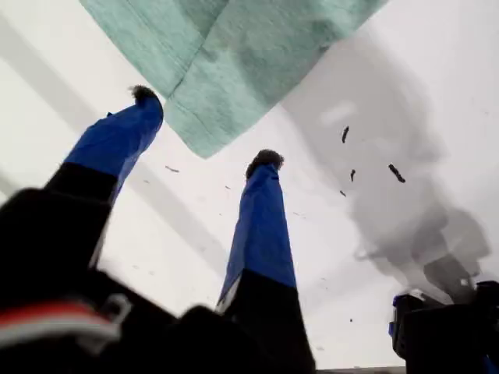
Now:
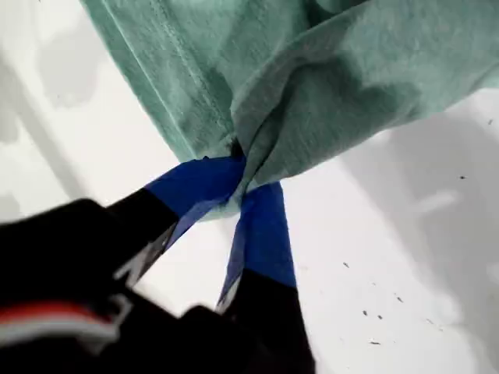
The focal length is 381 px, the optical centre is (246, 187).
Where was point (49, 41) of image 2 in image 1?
out of view
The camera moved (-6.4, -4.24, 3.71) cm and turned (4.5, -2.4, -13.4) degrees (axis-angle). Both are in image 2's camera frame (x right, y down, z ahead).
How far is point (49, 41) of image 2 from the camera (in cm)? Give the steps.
In image 1: out of view, so can't triangulate
Depth ~ 27.4 cm
